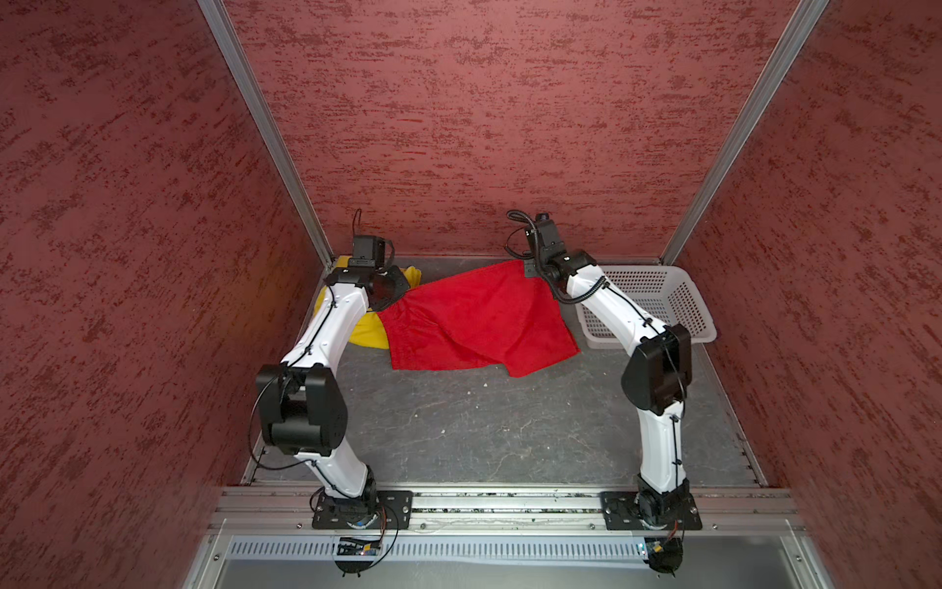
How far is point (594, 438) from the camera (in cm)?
86.0
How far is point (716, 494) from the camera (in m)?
0.79
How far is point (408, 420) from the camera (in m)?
0.88
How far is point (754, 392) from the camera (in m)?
0.88
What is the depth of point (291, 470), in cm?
80.5
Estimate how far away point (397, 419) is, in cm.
88.2
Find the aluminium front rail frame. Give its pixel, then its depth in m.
(746, 538), 0.771 m
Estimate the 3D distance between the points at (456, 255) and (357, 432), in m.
0.66
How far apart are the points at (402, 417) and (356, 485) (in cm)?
26.0
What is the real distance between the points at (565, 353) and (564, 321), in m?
0.09
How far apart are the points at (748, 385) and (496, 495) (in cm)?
69.2
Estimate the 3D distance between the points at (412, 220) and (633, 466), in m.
0.92
